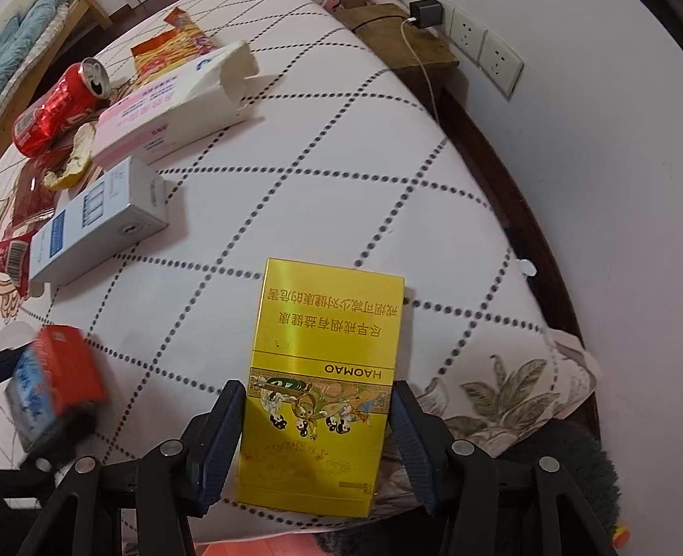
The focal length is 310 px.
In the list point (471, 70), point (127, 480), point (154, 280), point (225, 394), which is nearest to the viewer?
point (127, 480)

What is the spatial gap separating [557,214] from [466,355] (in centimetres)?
47.5

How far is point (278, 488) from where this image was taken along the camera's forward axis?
96mm

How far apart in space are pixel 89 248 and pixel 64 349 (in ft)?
0.19

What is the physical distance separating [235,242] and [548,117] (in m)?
0.49

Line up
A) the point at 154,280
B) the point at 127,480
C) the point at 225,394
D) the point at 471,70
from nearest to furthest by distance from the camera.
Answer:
the point at 127,480 < the point at 225,394 < the point at 154,280 < the point at 471,70

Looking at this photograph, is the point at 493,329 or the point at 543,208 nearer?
the point at 493,329

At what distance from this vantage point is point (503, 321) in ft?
0.40

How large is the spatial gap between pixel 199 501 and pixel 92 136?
0.27 metres

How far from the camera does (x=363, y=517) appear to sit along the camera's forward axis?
0.310 ft

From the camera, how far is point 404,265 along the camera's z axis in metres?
0.13

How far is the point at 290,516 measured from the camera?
0.11m

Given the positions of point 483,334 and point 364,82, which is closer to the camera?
point 483,334

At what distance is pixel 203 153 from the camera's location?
16.0 centimetres

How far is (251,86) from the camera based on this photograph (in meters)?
0.17

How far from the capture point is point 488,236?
0.13 metres

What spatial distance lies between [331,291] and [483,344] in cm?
6.9

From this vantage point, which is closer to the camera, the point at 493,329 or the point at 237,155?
the point at 493,329

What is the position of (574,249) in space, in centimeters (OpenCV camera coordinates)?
(40.0, -6.0, 41.9)

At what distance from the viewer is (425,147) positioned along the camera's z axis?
145 mm

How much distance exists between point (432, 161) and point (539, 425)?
0.452 ft

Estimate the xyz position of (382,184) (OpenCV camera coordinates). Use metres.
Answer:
(0.020, -0.045, 0.142)

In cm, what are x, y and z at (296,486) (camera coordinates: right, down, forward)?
(-1.6, 7.8, 9.6)
